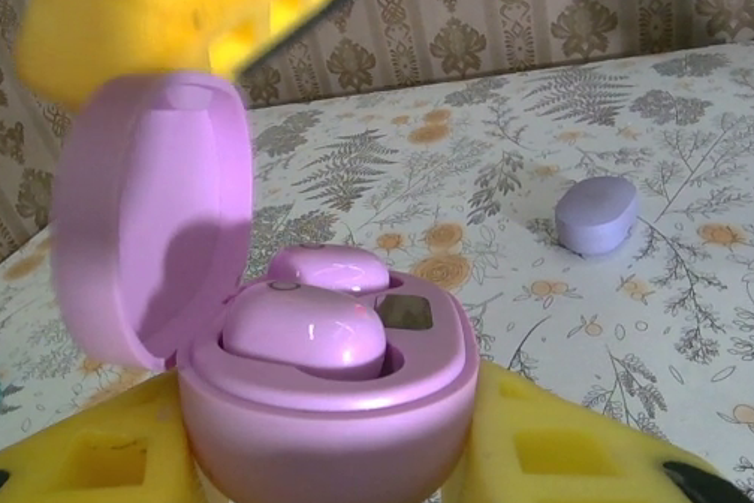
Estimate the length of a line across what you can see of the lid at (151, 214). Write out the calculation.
True size ≈ 3.6 cm
Edges: (148, 369), (155, 78)
Size in pixels = √((155 − 148)² + (369 − 78)²) = 291 px
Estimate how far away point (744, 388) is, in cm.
25.0
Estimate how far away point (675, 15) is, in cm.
60.6
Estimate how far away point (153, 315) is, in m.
0.084
